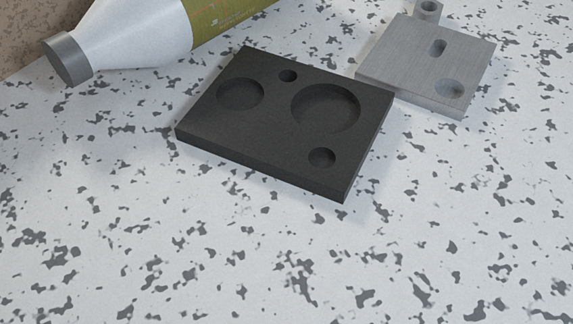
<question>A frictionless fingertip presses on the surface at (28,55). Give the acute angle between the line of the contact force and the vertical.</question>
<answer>About 90°.</answer>
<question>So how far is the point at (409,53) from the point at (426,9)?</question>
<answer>About 6 centimeters.</answer>
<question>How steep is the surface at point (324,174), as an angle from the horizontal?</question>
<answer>About 0°.</answer>
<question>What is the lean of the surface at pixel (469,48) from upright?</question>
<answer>About 90°.</answer>
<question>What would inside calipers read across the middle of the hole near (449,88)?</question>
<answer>About 2 centimeters.</answer>
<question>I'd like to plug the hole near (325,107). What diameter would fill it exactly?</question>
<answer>About 4 centimeters.</answer>
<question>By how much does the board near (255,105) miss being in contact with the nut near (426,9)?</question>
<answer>About 8 centimeters.</answer>
